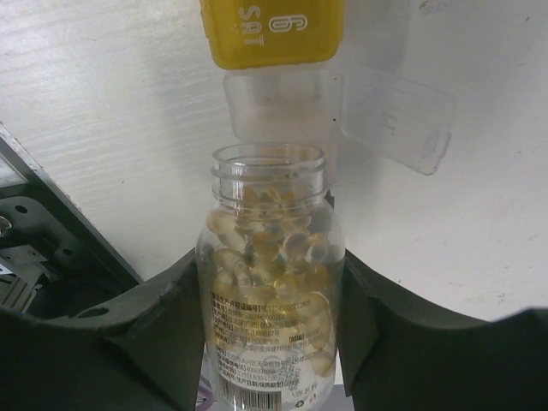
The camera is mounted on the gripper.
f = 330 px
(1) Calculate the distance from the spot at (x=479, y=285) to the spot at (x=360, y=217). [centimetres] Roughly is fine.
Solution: 12
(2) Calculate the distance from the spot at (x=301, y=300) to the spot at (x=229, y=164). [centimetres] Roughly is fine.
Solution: 5
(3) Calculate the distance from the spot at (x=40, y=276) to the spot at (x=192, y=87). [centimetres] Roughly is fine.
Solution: 18
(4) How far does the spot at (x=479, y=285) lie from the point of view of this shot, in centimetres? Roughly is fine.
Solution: 24
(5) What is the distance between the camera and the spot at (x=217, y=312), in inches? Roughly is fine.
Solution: 4
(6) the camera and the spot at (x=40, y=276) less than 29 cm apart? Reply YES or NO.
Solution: YES
